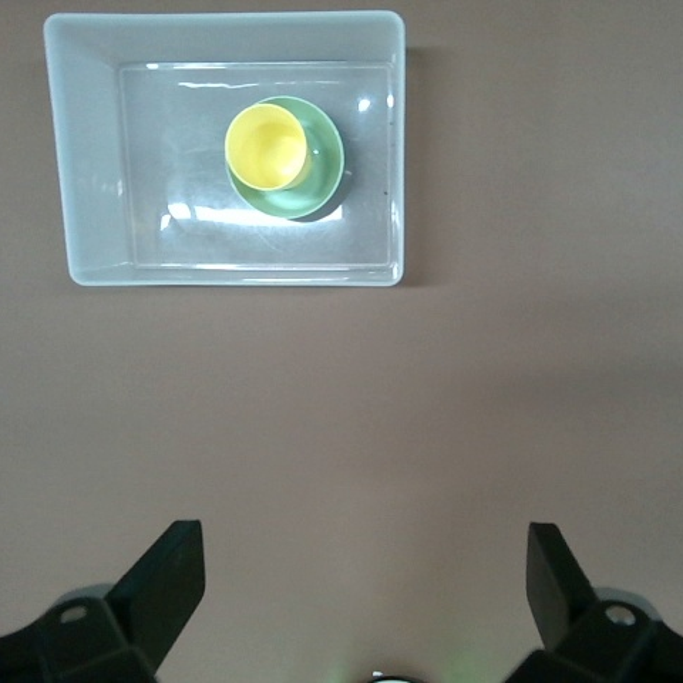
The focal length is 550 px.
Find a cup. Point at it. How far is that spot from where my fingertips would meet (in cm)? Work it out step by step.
Where the fingertips would meet: at (365, 556), depth: about 16.4 cm
Cup: at (268, 152), depth: about 54.1 cm
Ahead = object depth - fingertip depth = 54.1 - 16.4 = 37.7 cm
Right of the fingertips: about -11.9 cm
Down from the fingertips: about -25.4 cm
Distance = sqrt(ahead^2 + right^2 + down^2) = sqrt(37.7^2 + (-11.9)^2 + (-25.4)^2) = 47.0 cm
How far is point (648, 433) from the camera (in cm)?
64.6
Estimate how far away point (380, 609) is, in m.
0.69
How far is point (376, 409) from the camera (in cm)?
64.6
